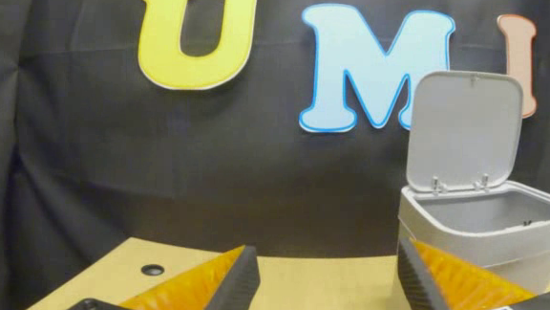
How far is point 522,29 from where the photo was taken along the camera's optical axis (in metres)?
0.559

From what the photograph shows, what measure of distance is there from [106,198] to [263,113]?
530 mm

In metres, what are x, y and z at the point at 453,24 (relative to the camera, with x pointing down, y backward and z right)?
(-0.365, -0.606, 0.443)

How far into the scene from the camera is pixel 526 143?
62.8 centimetres

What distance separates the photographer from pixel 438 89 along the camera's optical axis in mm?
394

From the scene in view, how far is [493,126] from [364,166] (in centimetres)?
34.6

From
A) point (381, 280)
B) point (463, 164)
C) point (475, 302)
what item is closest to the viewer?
point (475, 302)

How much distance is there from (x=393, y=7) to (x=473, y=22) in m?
0.224

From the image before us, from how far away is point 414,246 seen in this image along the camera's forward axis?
0.443ft

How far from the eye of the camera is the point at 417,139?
428 mm

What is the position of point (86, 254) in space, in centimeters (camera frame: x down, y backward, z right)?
(38.6, -80.9, -62.1)

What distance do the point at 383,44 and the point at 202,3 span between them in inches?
18.61

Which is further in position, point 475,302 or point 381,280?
point 381,280

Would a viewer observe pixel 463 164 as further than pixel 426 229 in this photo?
Yes

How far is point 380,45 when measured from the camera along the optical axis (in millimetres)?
647

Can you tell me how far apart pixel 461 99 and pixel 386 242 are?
50.1 cm

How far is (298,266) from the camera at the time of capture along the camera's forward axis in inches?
28.69

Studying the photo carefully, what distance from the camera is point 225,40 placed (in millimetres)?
679

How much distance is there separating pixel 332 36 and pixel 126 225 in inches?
31.36

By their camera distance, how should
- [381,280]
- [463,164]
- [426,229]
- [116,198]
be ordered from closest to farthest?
[426,229] → [463,164] → [381,280] → [116,198]

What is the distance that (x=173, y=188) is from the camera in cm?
75.0

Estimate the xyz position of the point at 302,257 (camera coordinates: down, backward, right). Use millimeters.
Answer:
(310, -768, 62)
